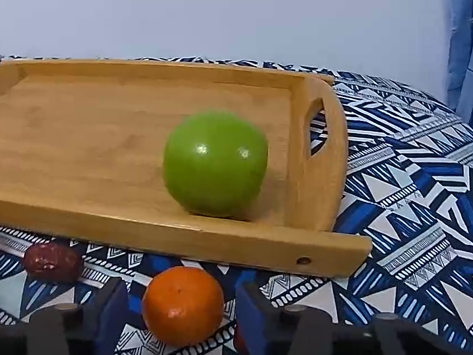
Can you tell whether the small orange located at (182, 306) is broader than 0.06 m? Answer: no
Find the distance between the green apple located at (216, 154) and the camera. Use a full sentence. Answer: From the viewpoint of this photo, the green apple located at (216, 154) is 0.205 m away.
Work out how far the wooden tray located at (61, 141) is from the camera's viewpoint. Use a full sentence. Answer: Looking through the camera, the wooden tray located at (61, 141) is about 0.315 m away.
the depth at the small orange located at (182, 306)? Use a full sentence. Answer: Along the camera's viewing axis, the small orange located at (182, 306) is 0.167 m out.
